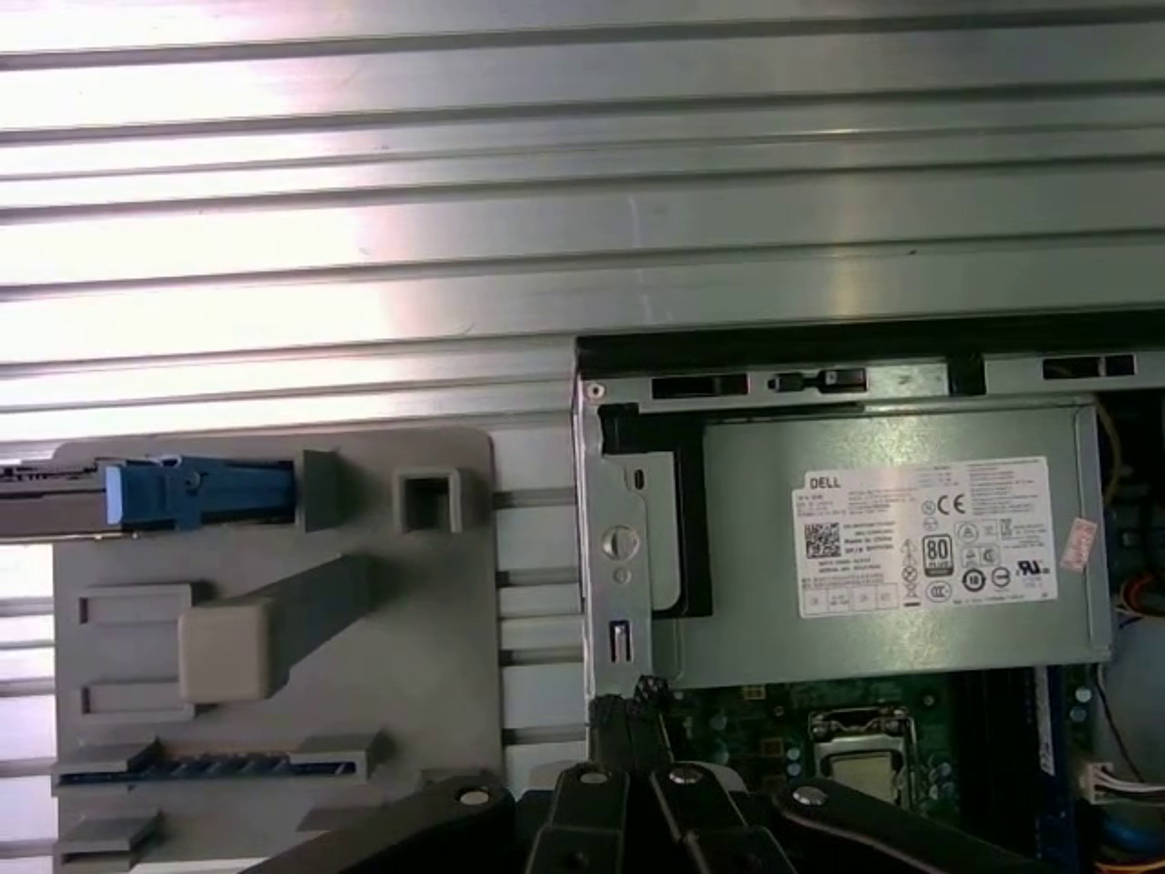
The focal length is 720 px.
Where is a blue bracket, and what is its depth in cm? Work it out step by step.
Position in the image: (179, 492)
Edge pixels: (198, 457), (202, 524)
Span in pixels = √((202 - 198)² + (524 - 457)²) = 67 px
Actual span ≈ 2.3 cm
Depth = focal length · actual span / span in pixels = 720 · 2.3 / 67 = 24.7 cm
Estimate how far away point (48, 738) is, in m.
0.356
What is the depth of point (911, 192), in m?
0.374
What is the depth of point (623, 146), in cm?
37.2
